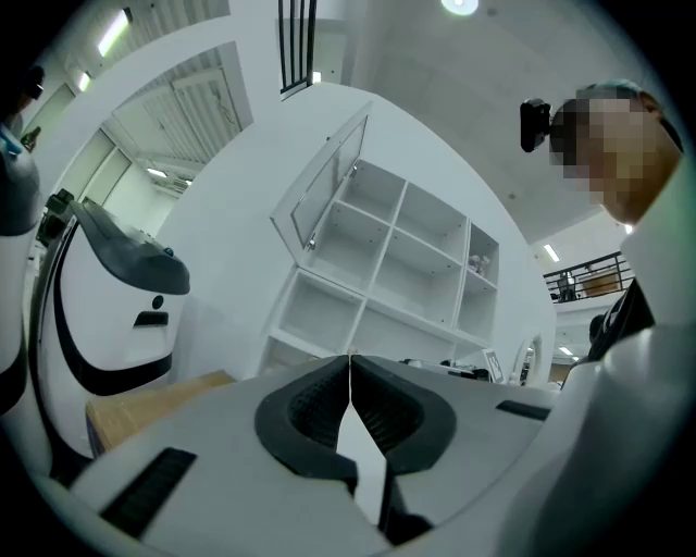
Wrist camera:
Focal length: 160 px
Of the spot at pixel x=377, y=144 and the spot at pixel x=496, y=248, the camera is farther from the spot at pixel x=377, y=144.
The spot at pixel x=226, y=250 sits 0.790 metres from the camera.
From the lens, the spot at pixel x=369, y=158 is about 1.099 metres away.
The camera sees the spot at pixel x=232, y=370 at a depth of 0.662 metres.
